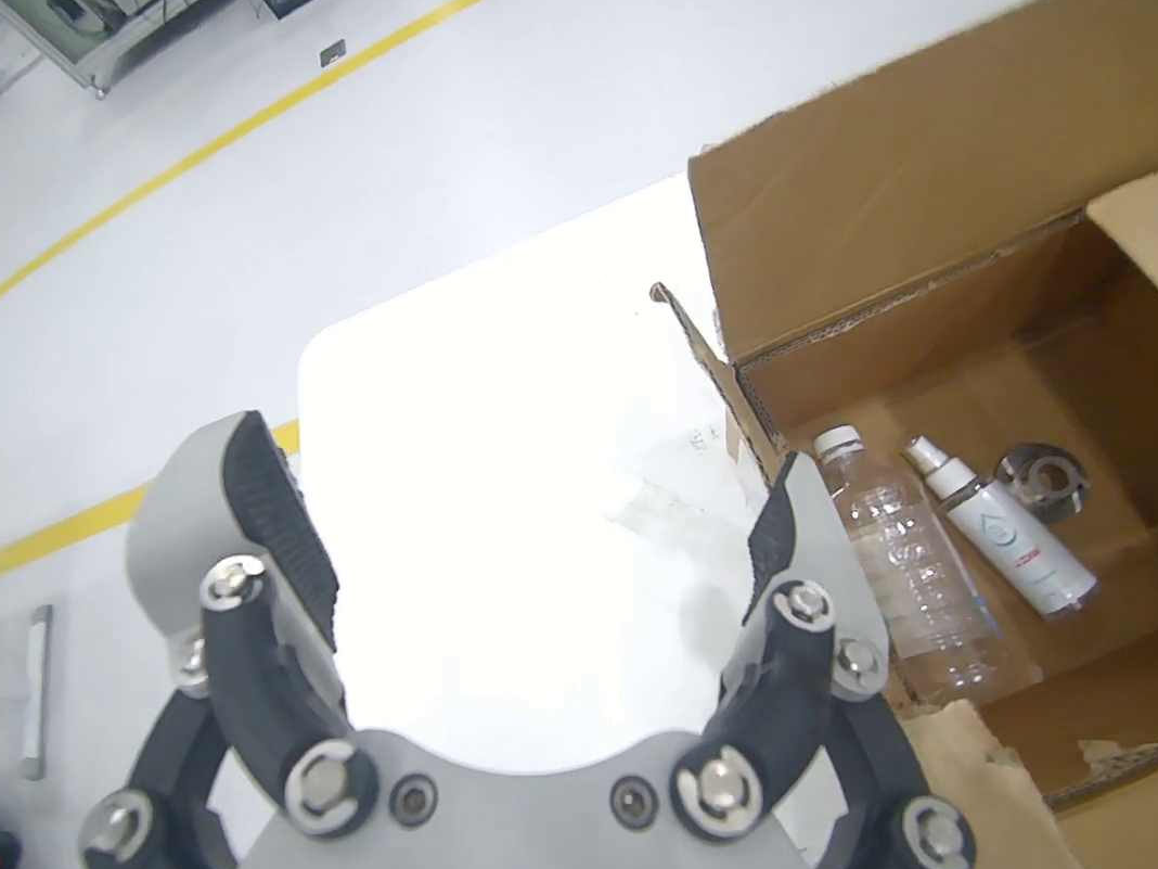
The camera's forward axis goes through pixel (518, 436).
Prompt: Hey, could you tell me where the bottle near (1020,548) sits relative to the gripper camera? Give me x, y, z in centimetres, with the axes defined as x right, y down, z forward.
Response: (31.5, 7.1, 31.2)

